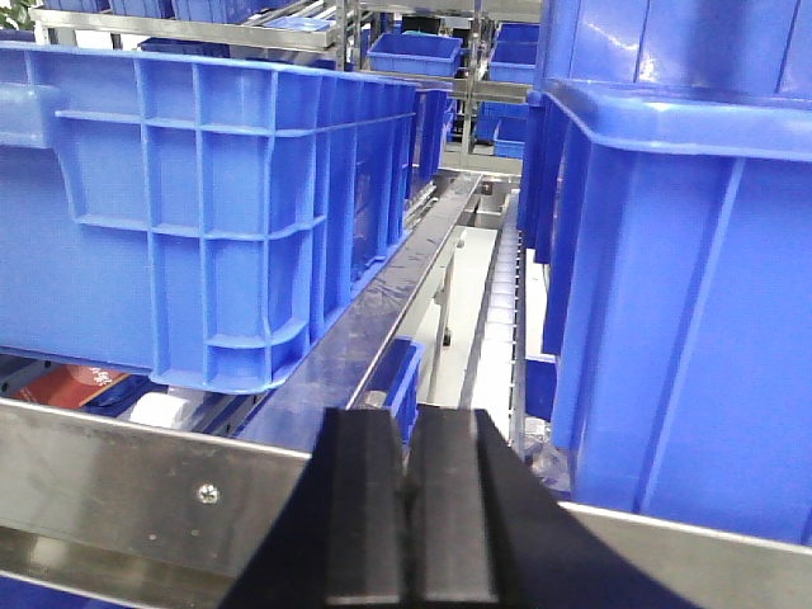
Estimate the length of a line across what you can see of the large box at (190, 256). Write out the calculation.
True size ≈ 15.9 cm
Endpoints: (178, 384), (210, 59)
Size in the image = sqrt((210 - 178)^2 + (384 - 59)^2) = 327 px
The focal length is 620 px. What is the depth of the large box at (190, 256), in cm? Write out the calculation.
Distance from the camera = focal length * true size / size in the image = 620 * 15.9 / 327 = 30.1 cm
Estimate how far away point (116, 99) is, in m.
0.282
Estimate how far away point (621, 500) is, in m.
0.269
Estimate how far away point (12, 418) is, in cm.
26.7
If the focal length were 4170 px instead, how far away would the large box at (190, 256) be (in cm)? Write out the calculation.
Distance from the camera = focal length * true size / size in the image = 4170 * 15.9 / 327 = 202.8 cm
